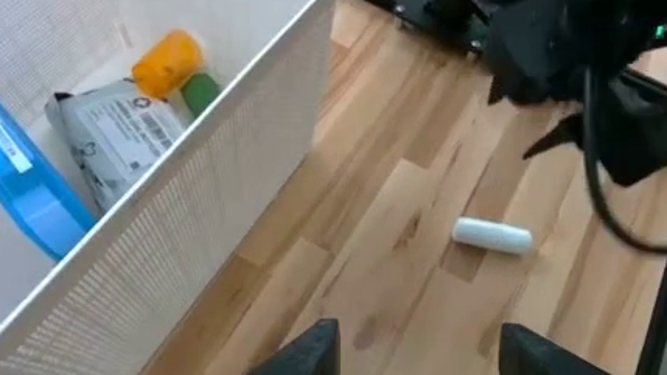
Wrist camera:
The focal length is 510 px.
**Which of these is closer to the viewer: the orange vial seen at column 171, row 61 or the basket seen at column 38, row 321?**
the basket

**Give me a length estimate for the orange vial seen at column 171, row 61.**
7.5 cm

